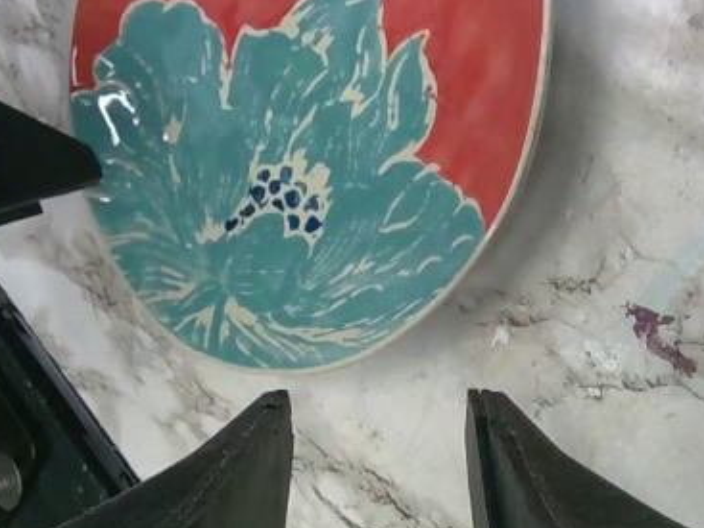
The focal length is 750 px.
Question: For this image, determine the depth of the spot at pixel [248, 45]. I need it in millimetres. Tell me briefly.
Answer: It's about 291 millimetres away.

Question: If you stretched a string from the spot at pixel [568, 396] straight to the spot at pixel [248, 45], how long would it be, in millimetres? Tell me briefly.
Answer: About 174 millimetres.

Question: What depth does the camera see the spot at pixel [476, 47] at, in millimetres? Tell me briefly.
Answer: 226 millimetres, roughly.

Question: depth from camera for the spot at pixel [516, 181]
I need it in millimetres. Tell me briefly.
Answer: The camera is 207 millimetres from the spot at pixel [516, 181].

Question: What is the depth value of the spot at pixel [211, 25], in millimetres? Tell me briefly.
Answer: Roughly 300 millimetres from the viewpoint.

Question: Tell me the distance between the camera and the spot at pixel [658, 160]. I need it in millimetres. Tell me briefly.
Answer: It's roughly 210 millimetres from the lens.

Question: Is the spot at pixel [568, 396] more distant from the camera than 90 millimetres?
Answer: yes

